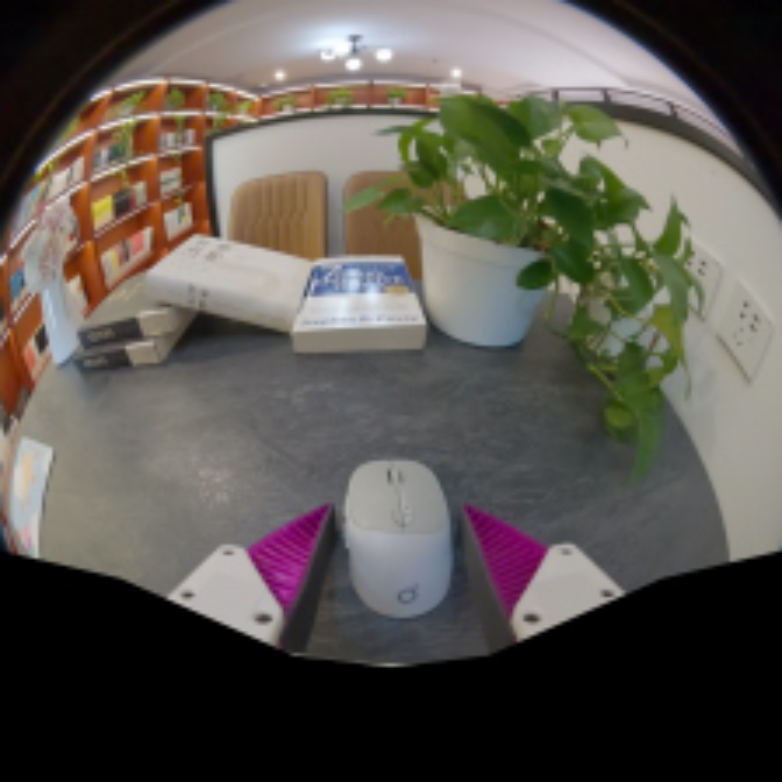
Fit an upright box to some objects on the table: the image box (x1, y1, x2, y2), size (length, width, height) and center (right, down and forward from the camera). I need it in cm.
1. white computer mouse: [346, 461, 454, 618], [9.9, 5.9, 4.0], [0.4, 8.6, 16.7] cm

